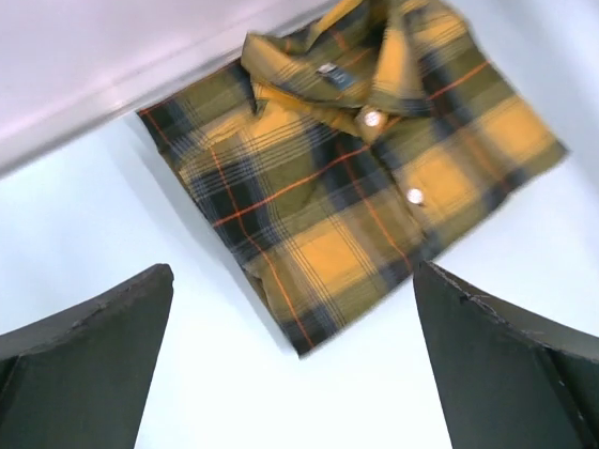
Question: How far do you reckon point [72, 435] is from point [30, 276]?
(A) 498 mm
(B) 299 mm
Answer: B

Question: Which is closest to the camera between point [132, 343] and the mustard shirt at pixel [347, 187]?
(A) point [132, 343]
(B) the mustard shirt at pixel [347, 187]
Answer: A

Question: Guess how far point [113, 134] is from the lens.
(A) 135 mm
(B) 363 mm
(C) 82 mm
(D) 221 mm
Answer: B

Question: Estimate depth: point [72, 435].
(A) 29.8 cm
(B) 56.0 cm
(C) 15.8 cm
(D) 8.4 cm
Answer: D

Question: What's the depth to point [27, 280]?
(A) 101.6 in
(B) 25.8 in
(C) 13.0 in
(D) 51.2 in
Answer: C

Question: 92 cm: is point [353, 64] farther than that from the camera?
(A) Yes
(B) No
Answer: B

